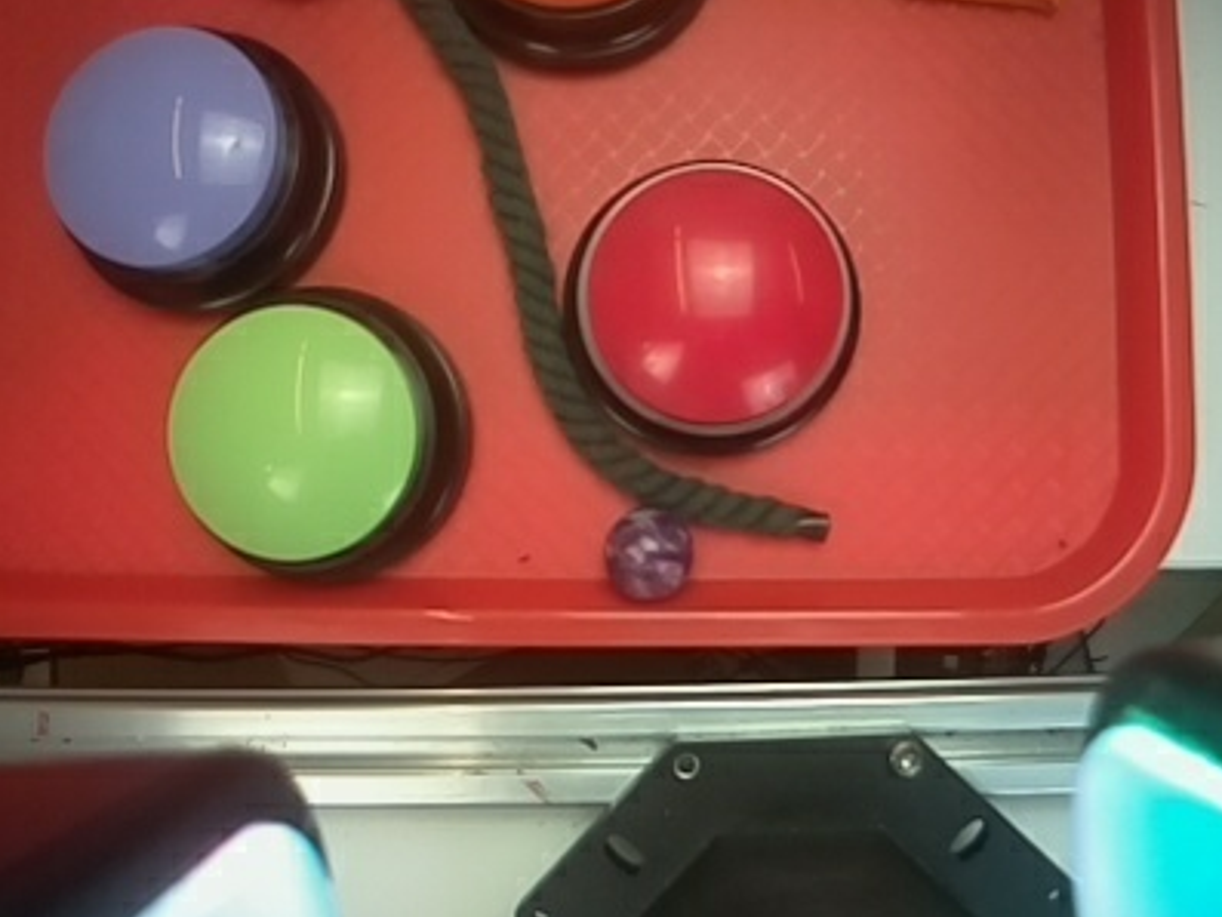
The estimated width of the red button is 3 in.
The depth at the red button is 11 in.
Measured from the camera, the tray is 12 in away.
